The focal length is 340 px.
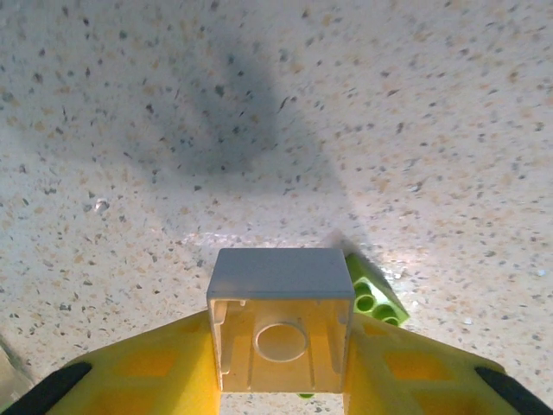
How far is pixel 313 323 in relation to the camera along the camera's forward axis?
0.079 metres

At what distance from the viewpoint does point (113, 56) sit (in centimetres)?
12.2

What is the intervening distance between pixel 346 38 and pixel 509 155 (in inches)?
3.34

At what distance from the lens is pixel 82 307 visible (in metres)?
0.156

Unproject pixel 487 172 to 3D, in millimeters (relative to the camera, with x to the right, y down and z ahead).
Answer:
(91, -15, 143)

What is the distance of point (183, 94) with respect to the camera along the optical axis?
0.419 ft

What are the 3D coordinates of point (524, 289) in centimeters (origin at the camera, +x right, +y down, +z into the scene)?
(12.2, 4.0, 16.4)

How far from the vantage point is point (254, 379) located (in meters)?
0.085

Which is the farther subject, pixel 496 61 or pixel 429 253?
pixel 429 253

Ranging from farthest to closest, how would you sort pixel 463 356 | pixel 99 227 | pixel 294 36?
1. pixel 99 227
2. pixel 294 36
3. pixel 463 356

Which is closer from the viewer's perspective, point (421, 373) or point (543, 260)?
point (421, 373)

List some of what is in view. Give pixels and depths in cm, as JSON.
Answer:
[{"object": "cream brick", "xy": [278, 286], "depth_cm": 7.6}, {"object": "green brick", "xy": [376, 296], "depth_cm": 13.8}]

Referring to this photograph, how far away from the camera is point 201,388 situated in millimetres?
71

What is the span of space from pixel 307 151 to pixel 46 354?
0.160 metres

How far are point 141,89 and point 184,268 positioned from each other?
0.077 m

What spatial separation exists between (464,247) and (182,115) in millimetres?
137

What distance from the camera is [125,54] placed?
0.400ft

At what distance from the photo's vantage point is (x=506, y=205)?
5.85 inches
